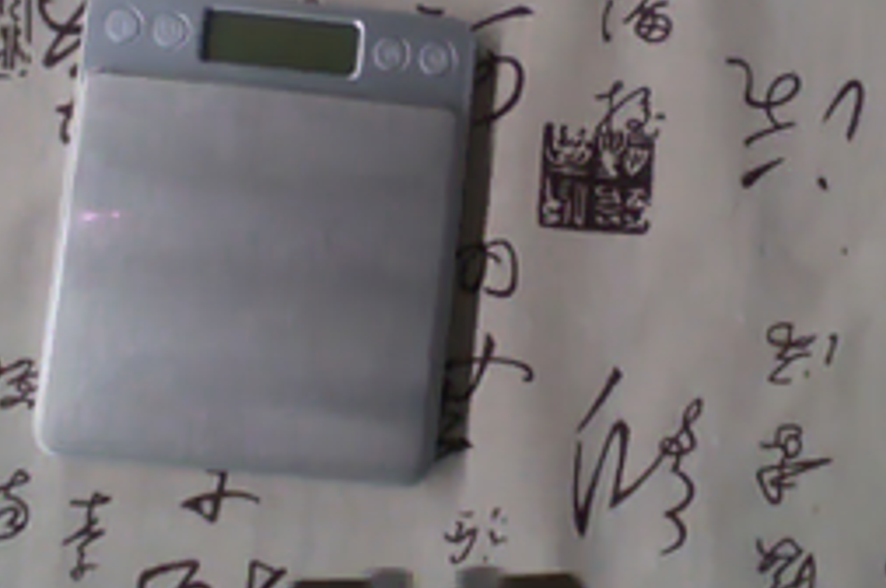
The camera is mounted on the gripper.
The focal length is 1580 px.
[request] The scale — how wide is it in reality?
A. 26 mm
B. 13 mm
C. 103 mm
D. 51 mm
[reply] C
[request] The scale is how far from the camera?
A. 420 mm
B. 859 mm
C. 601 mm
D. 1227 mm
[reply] A
